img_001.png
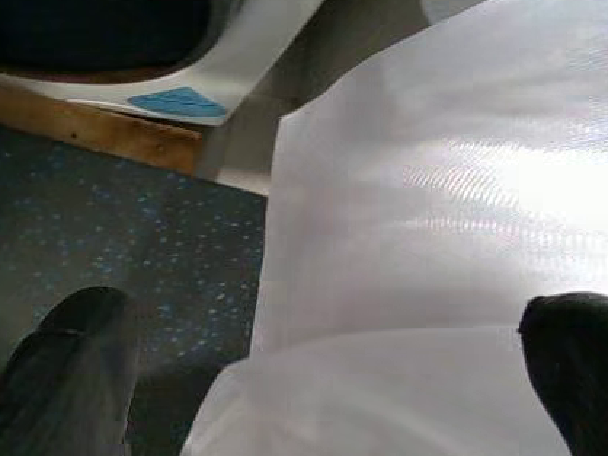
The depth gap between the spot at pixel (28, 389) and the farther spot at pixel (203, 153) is 610 millimeters.
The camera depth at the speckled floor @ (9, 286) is 565 millimeters.
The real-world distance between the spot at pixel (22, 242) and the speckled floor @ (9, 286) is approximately 46 millimeters.
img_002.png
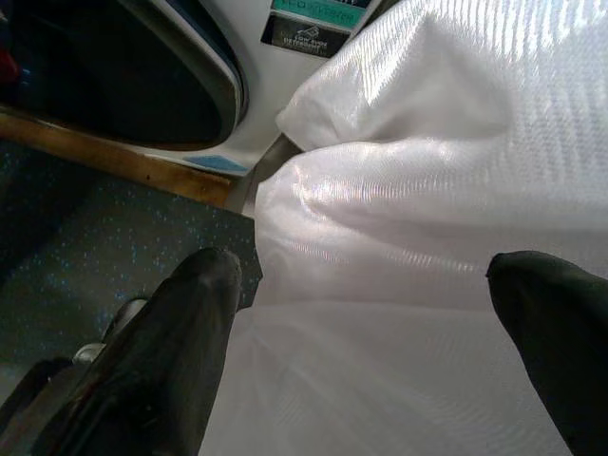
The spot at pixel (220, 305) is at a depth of 83 millimeters.
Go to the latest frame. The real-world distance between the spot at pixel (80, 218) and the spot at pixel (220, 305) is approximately 602 millimeters.
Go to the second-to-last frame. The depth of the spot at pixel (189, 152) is 665 millimeters.
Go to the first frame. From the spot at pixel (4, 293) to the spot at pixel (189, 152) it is 250 millimeters.
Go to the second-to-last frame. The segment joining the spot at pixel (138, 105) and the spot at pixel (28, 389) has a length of 582 millimeters.
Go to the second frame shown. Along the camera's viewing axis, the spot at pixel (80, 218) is 588 millimeters out.
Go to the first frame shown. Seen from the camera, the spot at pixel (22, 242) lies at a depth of 570 millimeters.
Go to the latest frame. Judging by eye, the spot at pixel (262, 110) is 362 millimeters from the camera.
